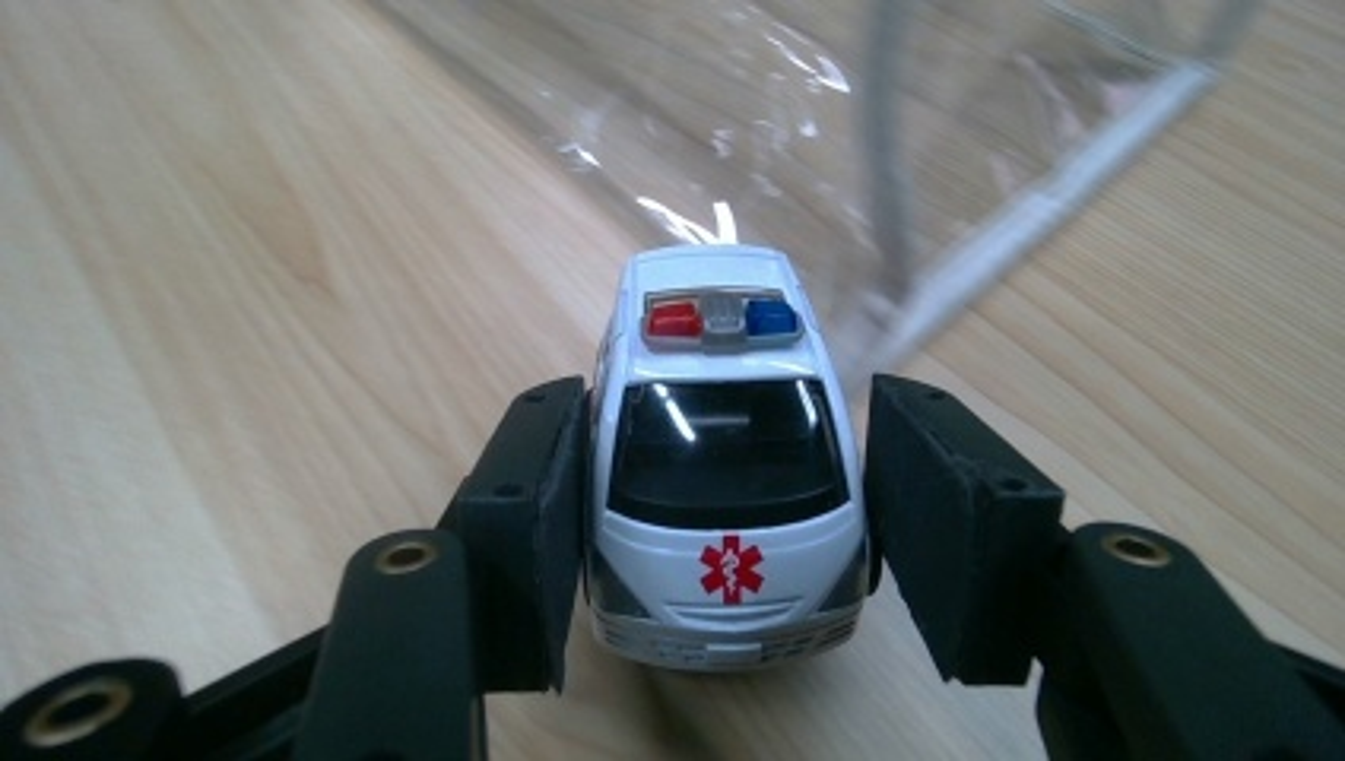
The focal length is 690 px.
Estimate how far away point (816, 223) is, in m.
0.176
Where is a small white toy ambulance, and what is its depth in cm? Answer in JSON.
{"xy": [724, 559], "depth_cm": 7.9}
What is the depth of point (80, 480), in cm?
12.6
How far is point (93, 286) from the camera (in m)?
0.150
